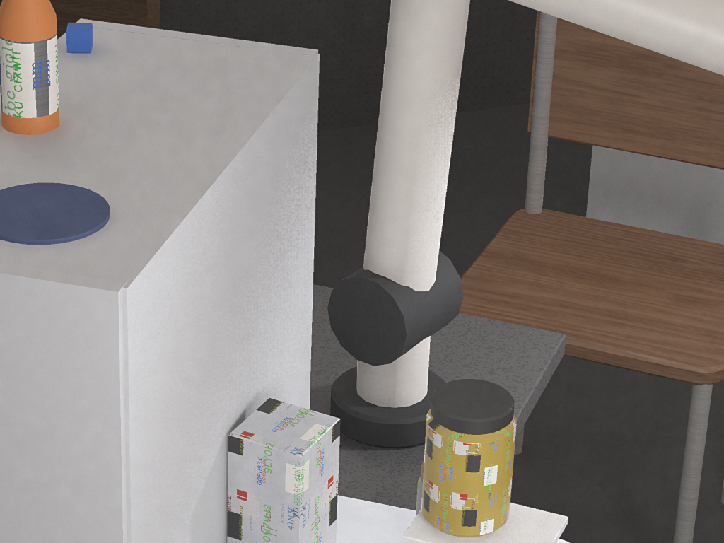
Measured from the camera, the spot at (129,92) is 1.8 meters away.
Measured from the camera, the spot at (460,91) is 5.0 meters away.
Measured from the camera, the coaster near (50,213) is 1.6 meters away.
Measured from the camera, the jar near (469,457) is 1.7 meters away.
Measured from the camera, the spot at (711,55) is 1.9 meters away.
